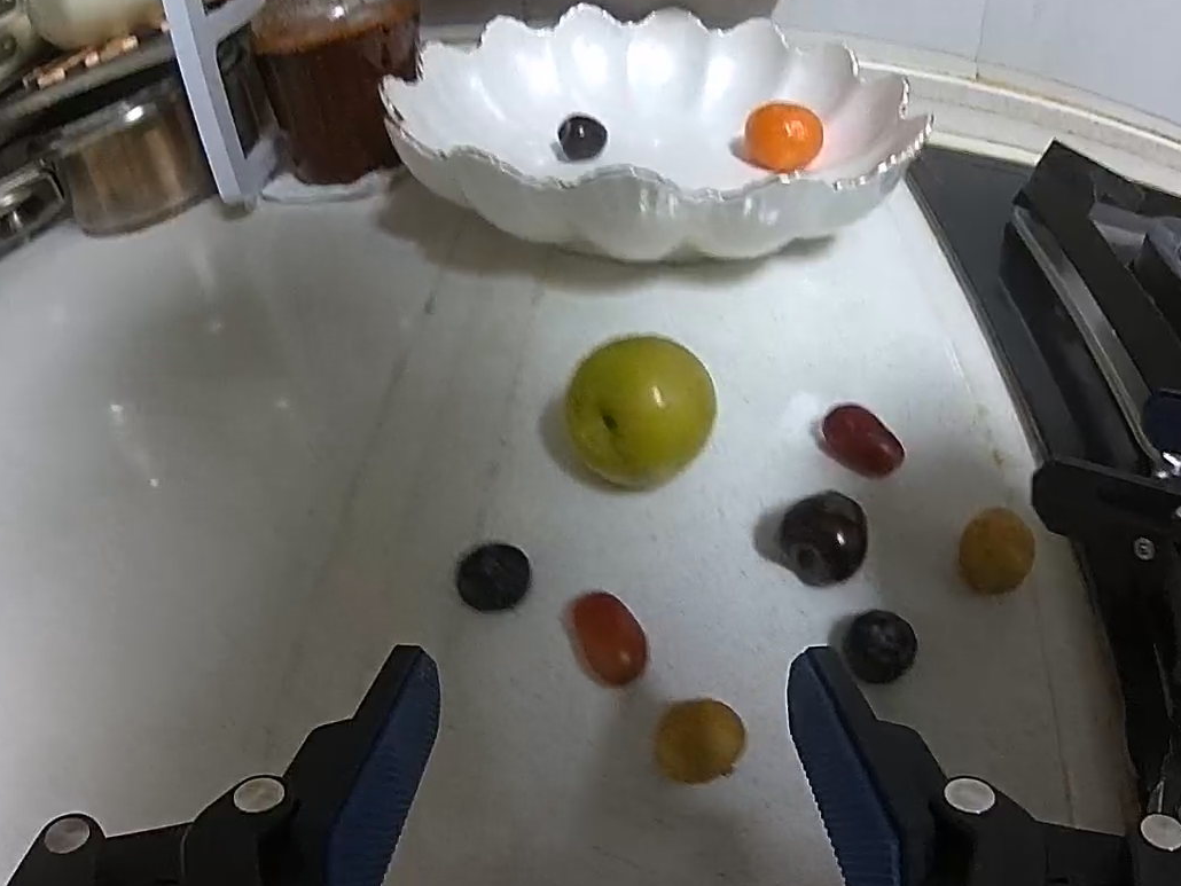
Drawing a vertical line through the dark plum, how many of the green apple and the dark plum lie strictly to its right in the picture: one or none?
none

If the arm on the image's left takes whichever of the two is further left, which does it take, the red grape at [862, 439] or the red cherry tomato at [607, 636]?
the red cherry tomato

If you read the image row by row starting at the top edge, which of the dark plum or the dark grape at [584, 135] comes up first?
the dark grape

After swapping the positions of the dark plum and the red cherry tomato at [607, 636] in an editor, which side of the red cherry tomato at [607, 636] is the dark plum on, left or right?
left

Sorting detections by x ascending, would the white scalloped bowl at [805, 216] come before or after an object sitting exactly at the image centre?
after

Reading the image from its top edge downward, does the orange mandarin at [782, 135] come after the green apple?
no

